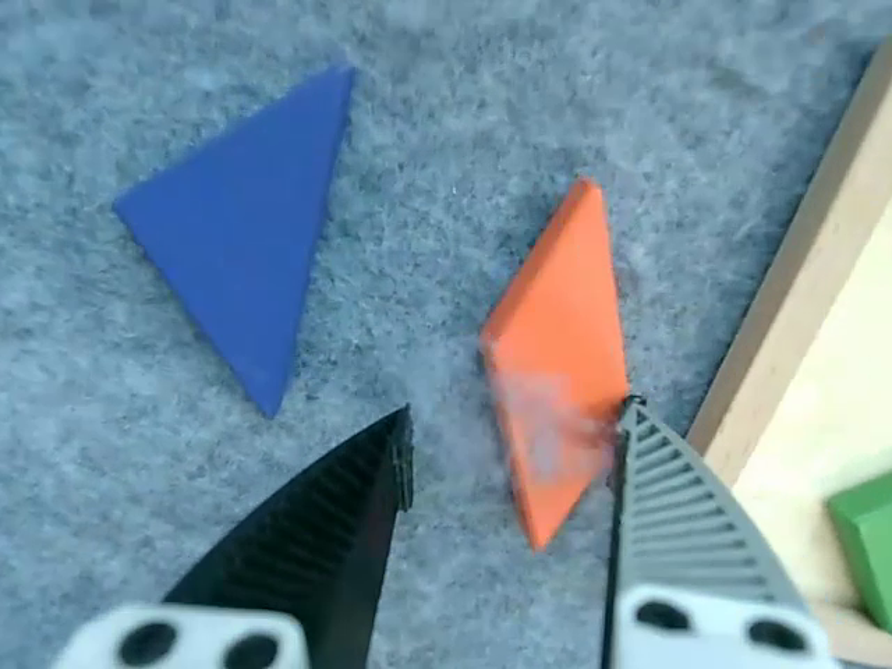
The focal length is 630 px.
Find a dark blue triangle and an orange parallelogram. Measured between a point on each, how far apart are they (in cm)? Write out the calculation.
Dark blue triangle: at (244, 225), depth ≈ 10.3 cm
Orange parallelogram: at (558, 350), depth ≈ 11.2 cm
Gap in the image plane ≈ 5.7 cm
Depth gap = 11.2 - 10.3 = 0.9 cm
Distance = sqrt(gap in the image plane^2 + depth gap^2) = sqrt(5.7^2 + 0.9^2) = 5.8 cm
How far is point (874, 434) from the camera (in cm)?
12.6
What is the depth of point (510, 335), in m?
0.111
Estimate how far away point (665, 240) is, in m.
0.114
